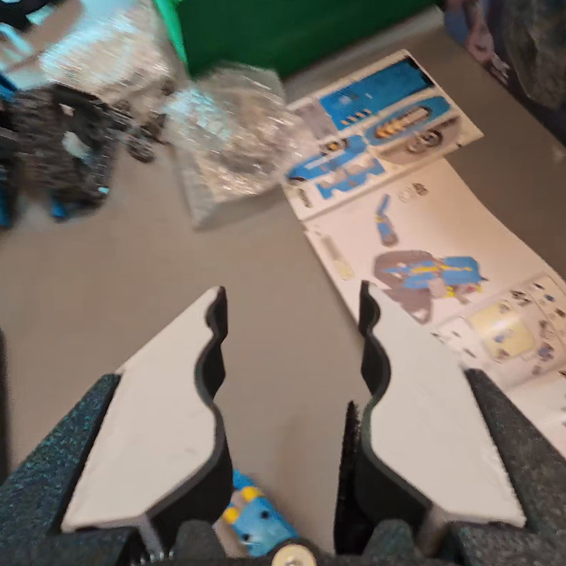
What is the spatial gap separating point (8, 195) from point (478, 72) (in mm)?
482

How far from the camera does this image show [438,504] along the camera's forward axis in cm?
5.8

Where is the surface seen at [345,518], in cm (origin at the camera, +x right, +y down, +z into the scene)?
(3.9, 14.6, 21.5)

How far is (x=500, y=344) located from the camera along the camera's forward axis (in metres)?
0.228

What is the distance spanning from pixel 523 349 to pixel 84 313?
34.0 cm

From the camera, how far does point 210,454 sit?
69 mm

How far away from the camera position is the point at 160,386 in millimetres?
86

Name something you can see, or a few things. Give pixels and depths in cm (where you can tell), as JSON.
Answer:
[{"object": "booklet", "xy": [458, 265], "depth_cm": 26.7}, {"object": "sticker sheet", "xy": [375, 128], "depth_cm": 35.8}, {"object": "clear plastic bag", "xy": [233, 138]}]

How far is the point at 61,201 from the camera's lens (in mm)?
385

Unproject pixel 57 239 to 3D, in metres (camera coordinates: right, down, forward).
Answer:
(-0.217, -0.037, 0.385)

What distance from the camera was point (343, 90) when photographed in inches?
15.29

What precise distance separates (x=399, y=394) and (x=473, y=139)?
0.313 m

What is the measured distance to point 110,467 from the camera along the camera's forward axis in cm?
6.7

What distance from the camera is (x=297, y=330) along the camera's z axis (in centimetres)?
28.4
